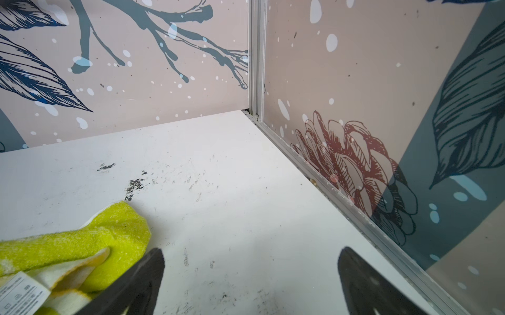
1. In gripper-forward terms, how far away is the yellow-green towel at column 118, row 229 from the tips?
Around 6.2 centimetres to go.
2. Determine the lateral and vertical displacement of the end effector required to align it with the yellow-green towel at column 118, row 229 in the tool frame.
You'd move 13.1 centimetres left and 5.0 centimetres down.
